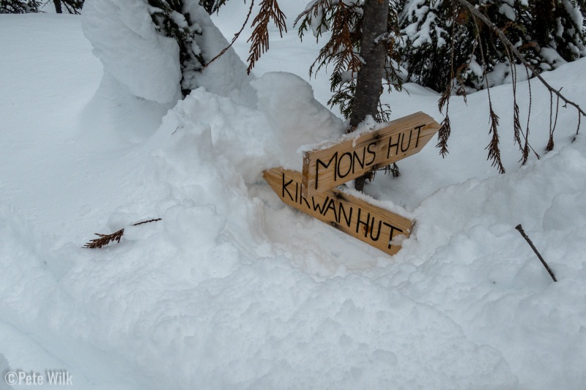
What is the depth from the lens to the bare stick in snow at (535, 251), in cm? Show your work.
Edge pixels: (517, 224), (556, 282)
Actual span parallel to the image plane ≈ 28.9 cm
Apparent span = √((556 − 517)² + (282 − 224)²) = 70 px
Focal length ≈ 380 px
Distance = focal length × actual span / apparent span = 380 × 28.9 / 70 = 156.9 cm
